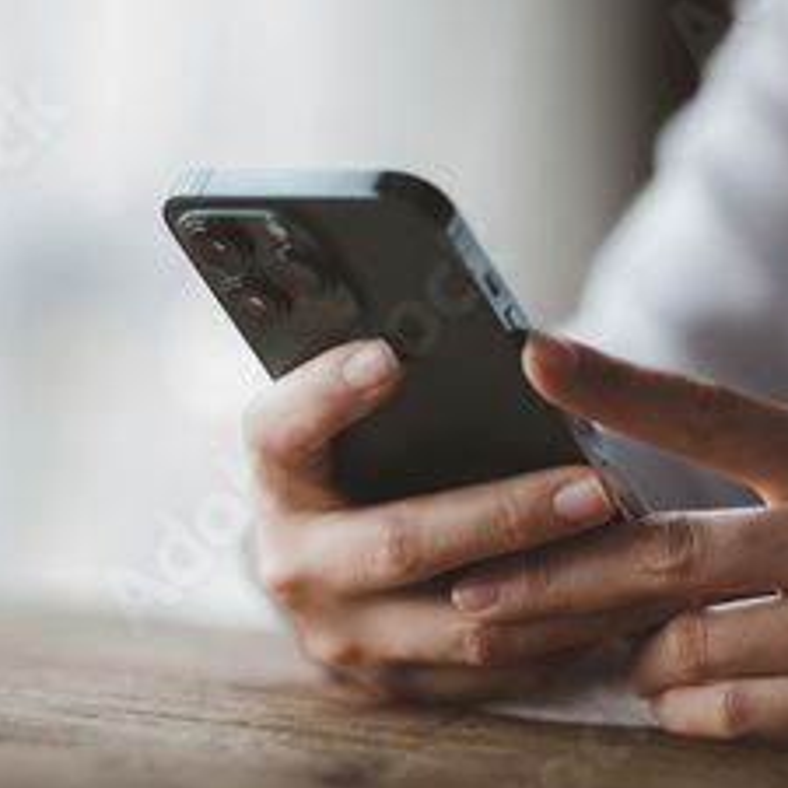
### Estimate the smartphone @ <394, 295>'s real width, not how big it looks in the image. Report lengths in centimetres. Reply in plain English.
About 7cm.

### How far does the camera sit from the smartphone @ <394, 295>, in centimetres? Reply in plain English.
About 50cm from the camera.

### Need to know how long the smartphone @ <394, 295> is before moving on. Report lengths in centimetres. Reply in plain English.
Probably 13cm.

